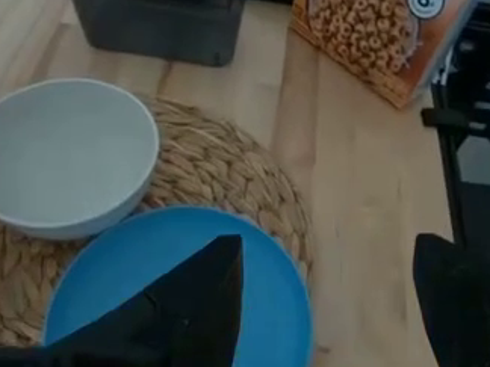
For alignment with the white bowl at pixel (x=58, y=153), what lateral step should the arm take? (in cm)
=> Left: 23.0 centimeters.
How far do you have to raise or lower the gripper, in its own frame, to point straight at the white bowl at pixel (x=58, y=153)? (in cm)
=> Down: 8.1 centimeters.
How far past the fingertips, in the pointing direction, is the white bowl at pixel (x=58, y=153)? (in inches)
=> 13.3 inches.
